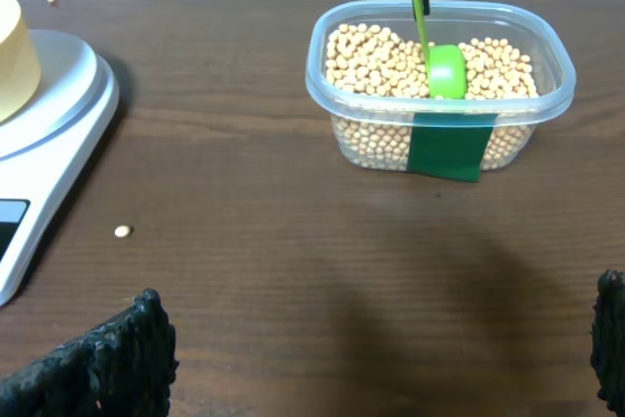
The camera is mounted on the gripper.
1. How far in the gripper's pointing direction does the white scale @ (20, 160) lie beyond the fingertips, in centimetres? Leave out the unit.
16.8
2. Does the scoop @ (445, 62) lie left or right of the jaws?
right
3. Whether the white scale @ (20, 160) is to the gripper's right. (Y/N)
N.
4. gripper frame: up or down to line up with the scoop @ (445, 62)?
up
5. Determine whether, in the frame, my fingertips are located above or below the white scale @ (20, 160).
Below.
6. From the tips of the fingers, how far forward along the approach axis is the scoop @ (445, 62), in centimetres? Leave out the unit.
21.7
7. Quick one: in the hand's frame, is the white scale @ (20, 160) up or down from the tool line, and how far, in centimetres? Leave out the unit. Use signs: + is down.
2.6
